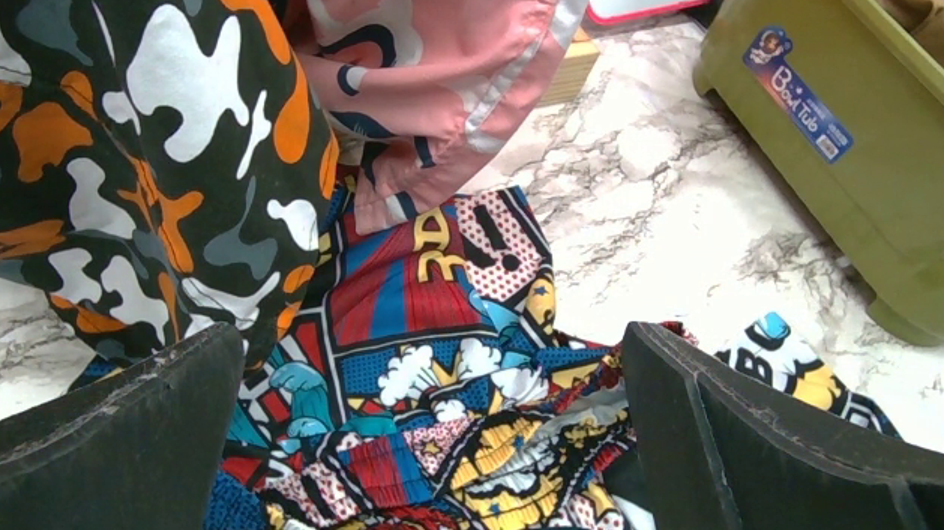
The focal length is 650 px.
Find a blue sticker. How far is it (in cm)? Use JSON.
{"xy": [781, 81], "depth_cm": 52.1}
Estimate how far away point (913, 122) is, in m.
0.43
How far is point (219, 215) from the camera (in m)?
0.21
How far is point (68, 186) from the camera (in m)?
0.25
